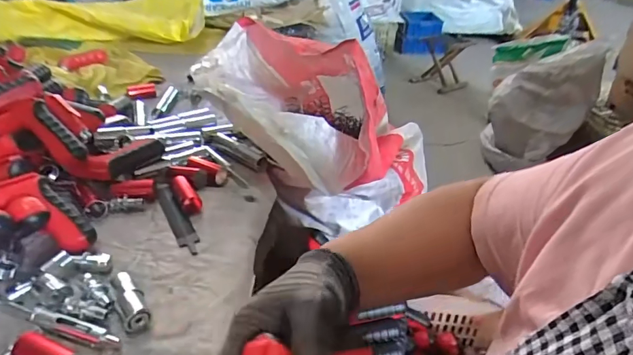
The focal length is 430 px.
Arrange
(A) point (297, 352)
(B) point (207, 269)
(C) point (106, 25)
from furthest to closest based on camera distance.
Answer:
(C) point (106, 25) → (B) point (207, 269) → (A) point (297, 352)

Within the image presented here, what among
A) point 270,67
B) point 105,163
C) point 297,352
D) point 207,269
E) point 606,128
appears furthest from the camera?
point 606,128

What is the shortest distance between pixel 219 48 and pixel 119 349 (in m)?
0.588

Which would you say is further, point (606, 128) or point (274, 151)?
point (606, 128)

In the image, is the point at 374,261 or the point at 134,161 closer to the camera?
the point at 374,261

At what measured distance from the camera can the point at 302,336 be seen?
0.272 metres

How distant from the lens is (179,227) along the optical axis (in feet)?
1.917

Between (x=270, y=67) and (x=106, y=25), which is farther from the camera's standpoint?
(x=106, y=25)

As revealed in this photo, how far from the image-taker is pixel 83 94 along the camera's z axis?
742 mm

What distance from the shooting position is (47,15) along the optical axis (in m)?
1.307

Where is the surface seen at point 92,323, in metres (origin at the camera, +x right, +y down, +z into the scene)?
(-0.230, 0.150, 0.432)

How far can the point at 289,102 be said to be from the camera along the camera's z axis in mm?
901

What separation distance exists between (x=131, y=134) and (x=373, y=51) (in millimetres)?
1879

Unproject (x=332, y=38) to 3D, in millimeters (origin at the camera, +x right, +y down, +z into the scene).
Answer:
(84, -720, 2201)

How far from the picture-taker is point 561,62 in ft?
5.959

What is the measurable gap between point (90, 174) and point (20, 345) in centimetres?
27.6

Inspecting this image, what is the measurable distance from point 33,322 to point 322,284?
0.326 m

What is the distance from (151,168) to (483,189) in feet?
1.679

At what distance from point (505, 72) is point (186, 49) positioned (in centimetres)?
168.1

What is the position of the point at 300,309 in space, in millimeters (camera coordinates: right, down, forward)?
(-11, 88, 284)

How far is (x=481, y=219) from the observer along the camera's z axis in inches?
15.02

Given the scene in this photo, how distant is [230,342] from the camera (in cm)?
28.5

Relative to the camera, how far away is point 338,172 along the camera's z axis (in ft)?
2.155
